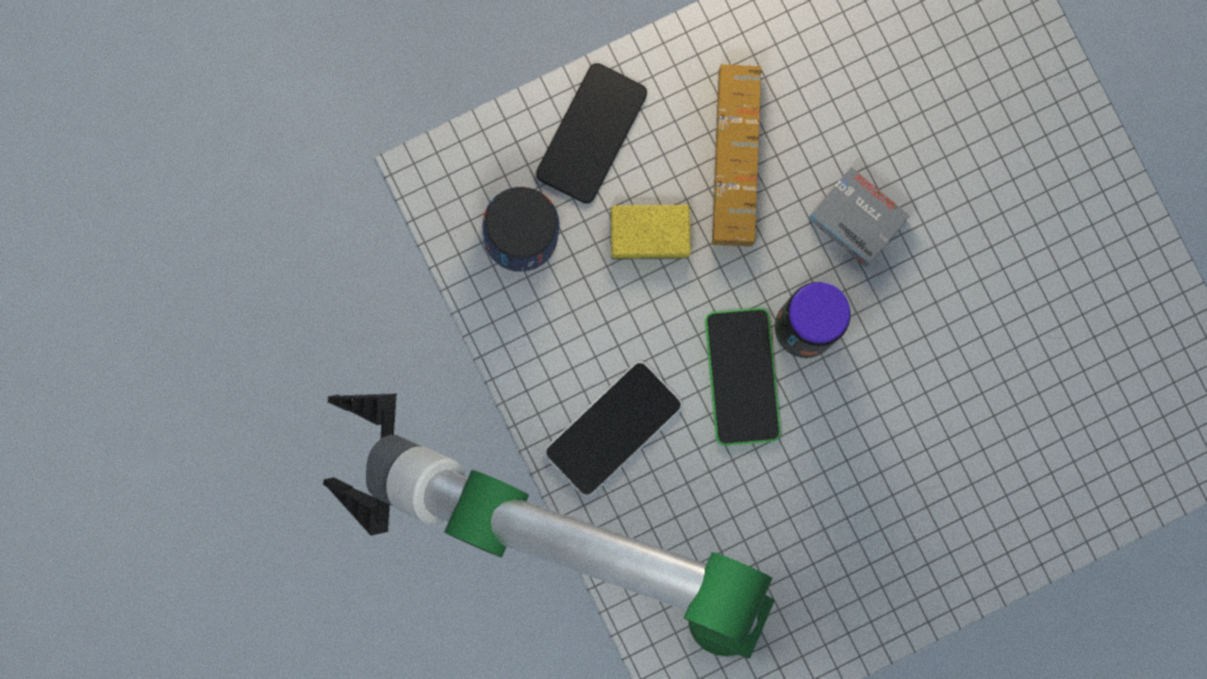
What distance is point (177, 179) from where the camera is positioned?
3954 millimetres

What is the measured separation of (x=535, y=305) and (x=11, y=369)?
3.736 ft

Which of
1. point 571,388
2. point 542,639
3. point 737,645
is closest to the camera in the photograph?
point 737,645

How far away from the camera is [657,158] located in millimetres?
3100

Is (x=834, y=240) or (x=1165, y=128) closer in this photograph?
(x=834, y=240)

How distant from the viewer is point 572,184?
3.085 metres

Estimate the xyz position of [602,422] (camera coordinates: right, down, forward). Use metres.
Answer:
(-0.002, 0.092, 3.057)

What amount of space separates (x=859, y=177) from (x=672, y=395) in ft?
1.054

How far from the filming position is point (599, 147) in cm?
309.0

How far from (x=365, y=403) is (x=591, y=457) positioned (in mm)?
331

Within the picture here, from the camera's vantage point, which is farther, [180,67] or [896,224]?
[180,67]

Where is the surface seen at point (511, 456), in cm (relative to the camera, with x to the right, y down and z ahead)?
(-13.1, 16.8, 392.9)

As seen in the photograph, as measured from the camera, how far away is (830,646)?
3.047 metres

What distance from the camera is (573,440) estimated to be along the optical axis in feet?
10.017

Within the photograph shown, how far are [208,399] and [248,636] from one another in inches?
13.42

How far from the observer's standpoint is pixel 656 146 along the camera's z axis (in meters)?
3.101

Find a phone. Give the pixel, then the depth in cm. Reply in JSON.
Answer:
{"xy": [742, 376], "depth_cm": 306.8}

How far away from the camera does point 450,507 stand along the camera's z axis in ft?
8.924
